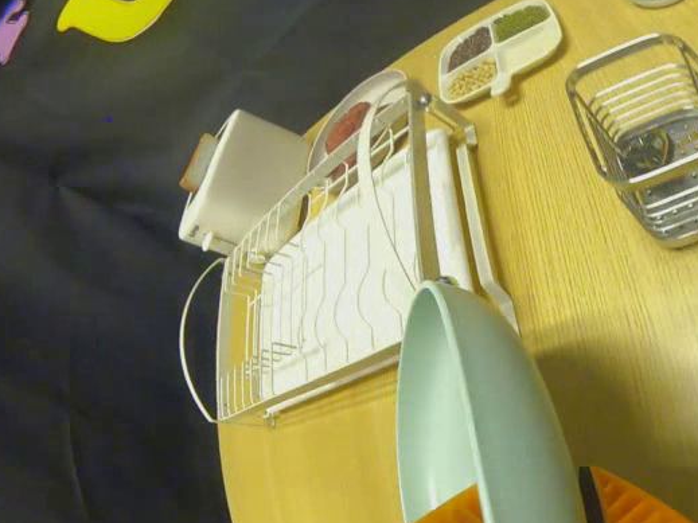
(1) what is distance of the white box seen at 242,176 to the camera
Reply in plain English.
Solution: The camera is separated from the white box seen at 242,176 by 60.3 centimeters.
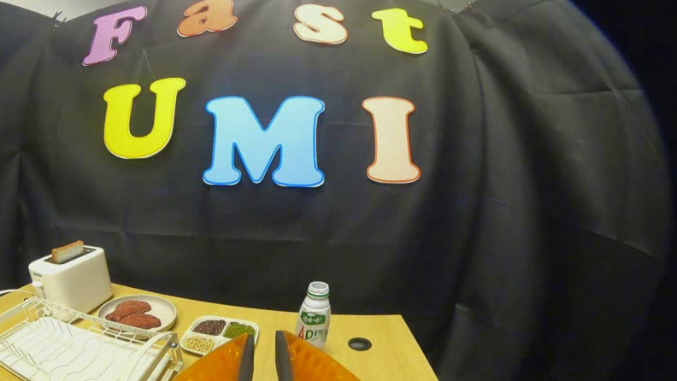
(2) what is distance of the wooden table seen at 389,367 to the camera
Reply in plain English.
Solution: The camera is separated from the wooden table seen at 389,367 by 45.5 centimeters.
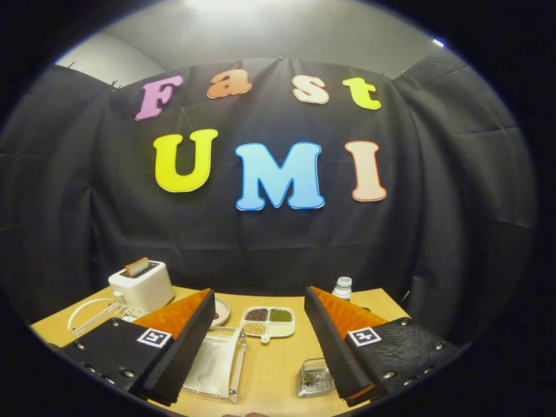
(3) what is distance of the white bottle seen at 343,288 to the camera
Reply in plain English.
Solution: The camera is separated from the white bottle seen at 343,288 by 39.8 centimeters.
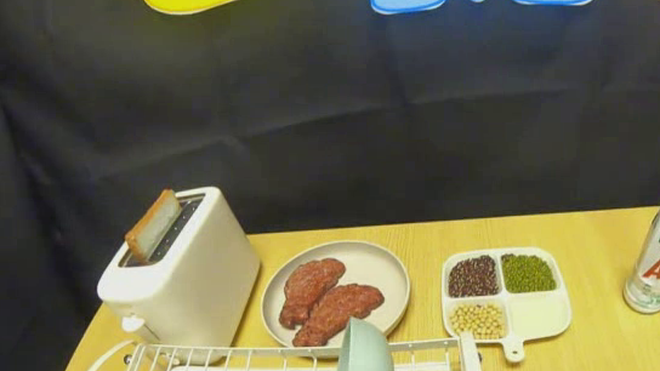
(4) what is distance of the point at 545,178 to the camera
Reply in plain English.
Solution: The camera is separated from the point at 545,178 by 63.5 centimeters.
